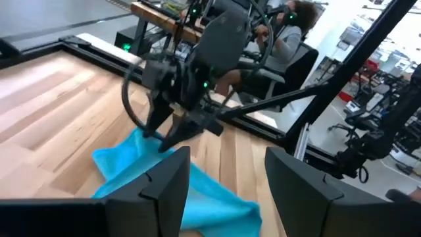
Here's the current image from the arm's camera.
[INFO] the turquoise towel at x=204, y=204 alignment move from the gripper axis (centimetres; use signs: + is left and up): (2.4, -21.6)
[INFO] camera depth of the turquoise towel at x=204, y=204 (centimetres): 38.1
